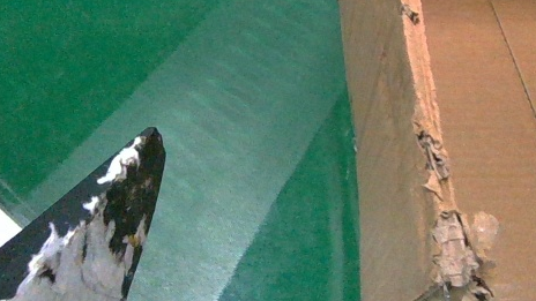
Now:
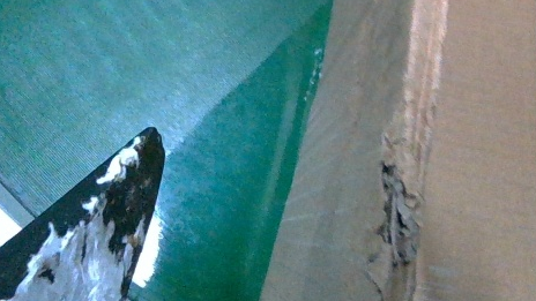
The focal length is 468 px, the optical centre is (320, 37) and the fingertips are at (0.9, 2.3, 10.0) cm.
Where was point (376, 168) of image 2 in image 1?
[414, 141]
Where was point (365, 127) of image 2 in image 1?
[401, 131]
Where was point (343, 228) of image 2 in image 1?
[407, 185]
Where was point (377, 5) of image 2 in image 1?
[385, 64]
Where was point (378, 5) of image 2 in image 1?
[386, 64]
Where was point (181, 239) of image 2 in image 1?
out of view
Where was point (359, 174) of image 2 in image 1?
[407, 153]
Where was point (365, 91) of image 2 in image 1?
[394, 116]
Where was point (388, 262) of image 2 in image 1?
[435, 178]
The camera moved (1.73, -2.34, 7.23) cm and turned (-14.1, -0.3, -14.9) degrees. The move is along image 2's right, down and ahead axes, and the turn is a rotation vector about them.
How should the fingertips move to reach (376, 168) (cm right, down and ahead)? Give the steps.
Same point in image 1: (414, 141)
Lens distortion: small
With the camera's turn undone = (414, 141) rotated by (14.1, 0.3, 14.9) degrees = (399, 46)
Parallax in y = 46 - 168 = -122 px
Pixels from centre = 46 - 37 = 9 px
Depth = (focal length * move down - pixels from centre * move ahead) / parallax = (468 * (-2.34) - 9 * 7.23) / (-122) = (-1095.12 - 65.07) / (-122) = -1160.19 / (-122) = 9.5 cm
Right of the camera = (x - centre x) * depth / focal length = (376 - 320) * 9.5 / 468 = 1.1 cm
Down from the camera = (y - centre y) * depth / focal length = (168 - 37) * 9.5 / 468 = 2.7 cm
From the fingertips = (right, down, depth) - fingertips = (1.1, 2.7, 9.5) - (0.9, 2.3, 10.0) = (0.2, 0.4, -0.5) cm
If I closed now, would that point be between the fingertips? yes
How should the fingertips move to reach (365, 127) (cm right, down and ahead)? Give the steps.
Same point in image 1: (401, 131)
Lens distortion: small
With the camera's turn undone = (401, 131) rotated by (14.1, 0.3, 14.9) degrees = (390, 33)
Parallax in y = 33 - 127 = -94 px
Pixels from centre = 33 - 37 = -4 px
Depth = (focal length * move down - pixels from centre * move ahead) / parallax = (468 * (-2.34) - (-4) * 7.23) / (-94) = (-1095.12 - (-28.92)) / (-94) = -1066.2 / (-94) = 11.3 cm
Right of the camera = (x - centre x) * depth / focal length = (365 - 320) * 11.3 / 468 = 1.1 cm
Down from the camera = (y - centre y) * depth / focal length = (127 - 37) * 11.3 / 468 = 2.2 cm
From the fingertips = (right, down, depth) - fingertips = (1.1, 2.2, 11.3) - (0.9, 2.3, 10.0) = (0.2, -0.1, 1.3) cm
If I closed now, would that point be between the fingertips? maybe
